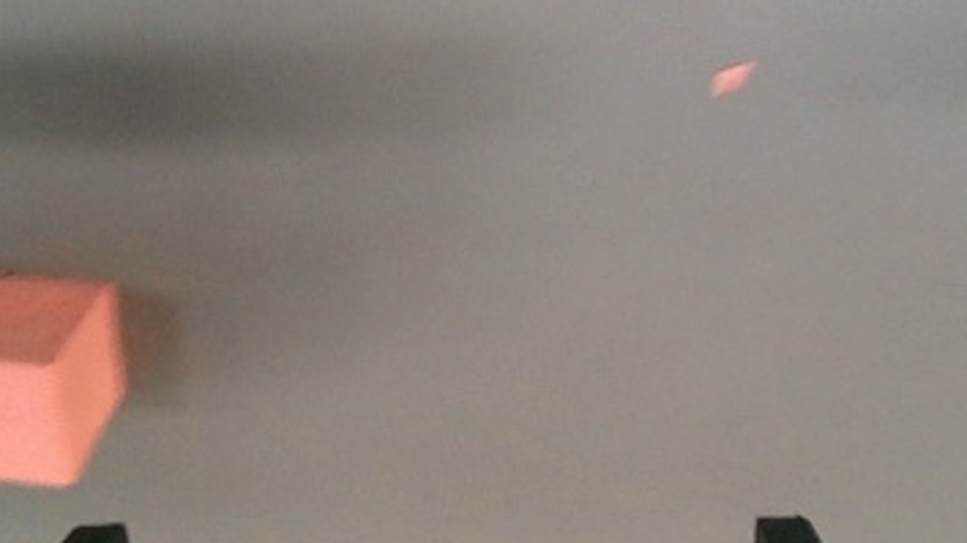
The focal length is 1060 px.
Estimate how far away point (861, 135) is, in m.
0.413
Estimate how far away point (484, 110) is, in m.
0.415
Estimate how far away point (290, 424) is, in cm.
48.7
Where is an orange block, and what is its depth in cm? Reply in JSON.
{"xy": [12, 369], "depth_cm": 40.6}
